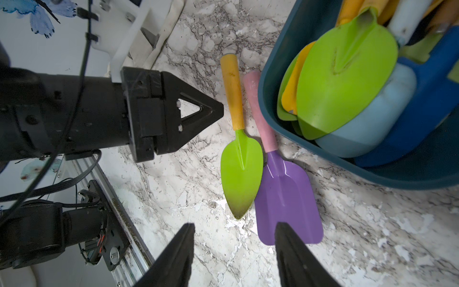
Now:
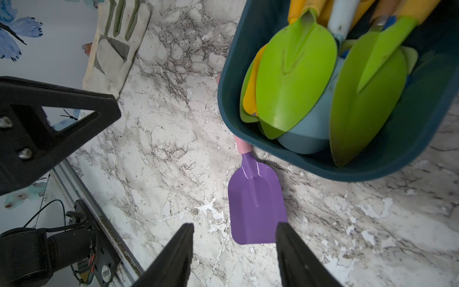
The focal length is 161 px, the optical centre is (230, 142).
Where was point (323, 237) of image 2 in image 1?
[350, 246]
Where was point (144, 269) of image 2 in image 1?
[153, 257]
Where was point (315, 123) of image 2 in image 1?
[360, 127]
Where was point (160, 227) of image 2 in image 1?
[174, 216]
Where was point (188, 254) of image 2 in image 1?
on the gripper
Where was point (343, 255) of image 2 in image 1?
[372, 268]
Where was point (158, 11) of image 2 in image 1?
[192, 2]
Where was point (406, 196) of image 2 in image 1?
[449, 214]
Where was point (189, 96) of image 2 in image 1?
[217, 88]
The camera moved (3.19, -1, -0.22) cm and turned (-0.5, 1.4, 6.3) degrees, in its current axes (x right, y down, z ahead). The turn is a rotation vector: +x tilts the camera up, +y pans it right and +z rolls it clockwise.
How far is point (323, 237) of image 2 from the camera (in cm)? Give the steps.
Match in image 1: (350, 246)
Lens distortion: small, but non-square pixels can throw off triangulation
Depth by eye ≈ 17.5 cm
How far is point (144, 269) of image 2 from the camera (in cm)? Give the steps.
Match in image 1: (153, 257)
Lens distortion: small, but non-square pixels can throw off triangulation
Depth by eye ≈ 29.3 cm
